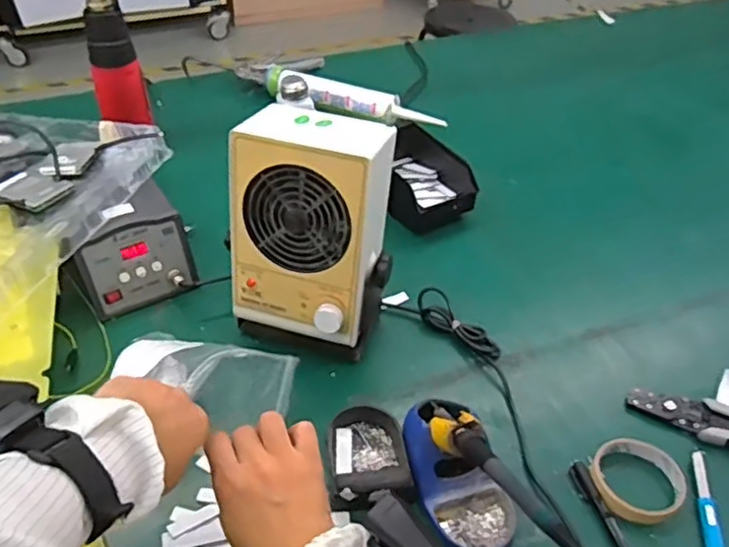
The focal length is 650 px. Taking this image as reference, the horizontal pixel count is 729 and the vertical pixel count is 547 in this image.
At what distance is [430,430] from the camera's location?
22.85 inches

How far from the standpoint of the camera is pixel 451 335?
0.748 m

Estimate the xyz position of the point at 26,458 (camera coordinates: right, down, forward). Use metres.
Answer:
(-0.174, 0.095, 0.325)

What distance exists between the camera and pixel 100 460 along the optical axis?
34.7 centimetres

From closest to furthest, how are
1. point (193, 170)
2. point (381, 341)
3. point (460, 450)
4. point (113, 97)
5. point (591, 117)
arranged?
point (460, 450) → point (381, 341) → point (113, 97) → point (193, 170) → point (591, 117)

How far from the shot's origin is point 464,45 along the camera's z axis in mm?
1321

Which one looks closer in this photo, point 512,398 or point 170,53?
point 512,398

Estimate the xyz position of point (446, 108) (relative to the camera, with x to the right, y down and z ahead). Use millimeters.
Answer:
(139, -277, 1134)

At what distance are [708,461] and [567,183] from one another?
49.6 centimetres

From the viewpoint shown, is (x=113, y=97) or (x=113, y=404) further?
(x=113, y=97)

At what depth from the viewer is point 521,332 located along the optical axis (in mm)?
772

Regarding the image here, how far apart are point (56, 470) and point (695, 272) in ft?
2.627

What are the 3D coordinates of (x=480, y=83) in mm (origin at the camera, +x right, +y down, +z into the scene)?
(208, -341, 1210)

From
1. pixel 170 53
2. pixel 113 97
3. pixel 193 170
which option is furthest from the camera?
pixel 170 53

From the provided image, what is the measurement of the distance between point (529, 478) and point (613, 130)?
2.380 feet

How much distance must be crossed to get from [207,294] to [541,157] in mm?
593

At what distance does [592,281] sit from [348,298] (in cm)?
36.1

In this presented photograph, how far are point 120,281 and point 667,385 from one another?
0.625 m

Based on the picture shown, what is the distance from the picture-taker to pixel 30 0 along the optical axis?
94.99 inches

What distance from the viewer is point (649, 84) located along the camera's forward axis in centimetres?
124.9

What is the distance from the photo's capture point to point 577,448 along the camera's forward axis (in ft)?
2.135

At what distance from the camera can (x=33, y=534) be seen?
0.281 metres

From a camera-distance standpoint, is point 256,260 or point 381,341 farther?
point 381,341
